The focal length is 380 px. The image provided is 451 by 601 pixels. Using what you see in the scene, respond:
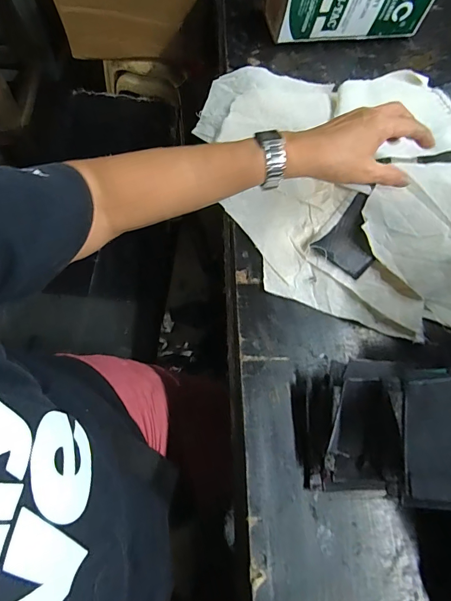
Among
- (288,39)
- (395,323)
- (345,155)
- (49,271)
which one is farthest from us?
(288,39)

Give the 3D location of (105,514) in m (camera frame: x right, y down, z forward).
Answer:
(-0.085, 0.145, 0.281)

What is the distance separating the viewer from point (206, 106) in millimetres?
535

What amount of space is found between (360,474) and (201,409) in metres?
0.29

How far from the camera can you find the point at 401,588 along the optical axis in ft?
1.19

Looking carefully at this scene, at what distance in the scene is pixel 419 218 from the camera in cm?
42.9

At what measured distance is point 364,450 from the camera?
35.5 centimetres

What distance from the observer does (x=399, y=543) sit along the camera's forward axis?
373mm

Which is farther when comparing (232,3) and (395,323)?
(232,3)

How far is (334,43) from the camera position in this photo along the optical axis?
0.57 meters

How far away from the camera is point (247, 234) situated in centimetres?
45.5

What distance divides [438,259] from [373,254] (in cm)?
6.1

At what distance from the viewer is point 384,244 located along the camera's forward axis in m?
0.43

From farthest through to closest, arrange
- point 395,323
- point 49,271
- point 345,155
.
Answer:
1. point 395,323
2. point 345,155
3. point 49,271

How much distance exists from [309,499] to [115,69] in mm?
1047

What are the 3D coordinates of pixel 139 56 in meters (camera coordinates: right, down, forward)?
(-0.210, -0.602, 0.831)

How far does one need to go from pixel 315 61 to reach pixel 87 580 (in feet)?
2.19

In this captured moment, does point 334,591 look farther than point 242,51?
No

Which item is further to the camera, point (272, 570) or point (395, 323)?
point (395, 323)

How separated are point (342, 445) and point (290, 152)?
264 millimetres

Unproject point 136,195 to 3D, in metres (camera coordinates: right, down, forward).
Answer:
(-0.086, -0.103, 0.346)

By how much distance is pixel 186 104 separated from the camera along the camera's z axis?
1.01 meters

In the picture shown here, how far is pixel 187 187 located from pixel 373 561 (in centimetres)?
35.7
